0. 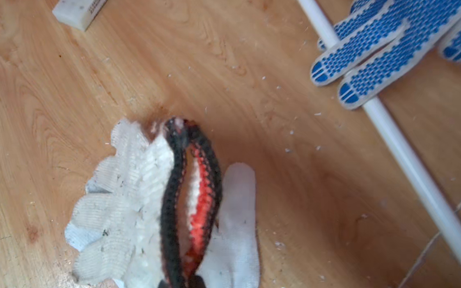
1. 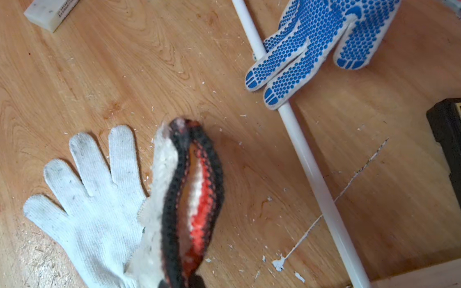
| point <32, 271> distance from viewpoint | 0.26 metres |
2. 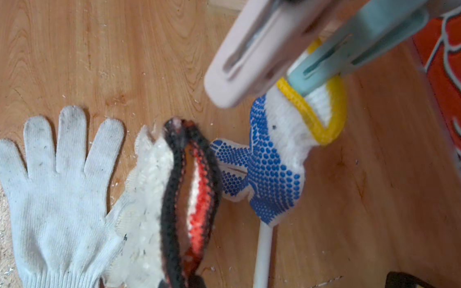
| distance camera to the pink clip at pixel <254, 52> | 0.07 metres |
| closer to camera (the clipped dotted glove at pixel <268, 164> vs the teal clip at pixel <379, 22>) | The teal clip |
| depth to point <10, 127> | 0.27 metres |
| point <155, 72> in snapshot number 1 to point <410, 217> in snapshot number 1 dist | 0.31 metres |
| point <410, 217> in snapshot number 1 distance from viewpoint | 0.31 metres |
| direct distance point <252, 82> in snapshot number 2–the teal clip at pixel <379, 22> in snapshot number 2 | 0.07 metres |
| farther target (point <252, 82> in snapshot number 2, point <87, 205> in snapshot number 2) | Point <87, 205> in snapshot number 2 |
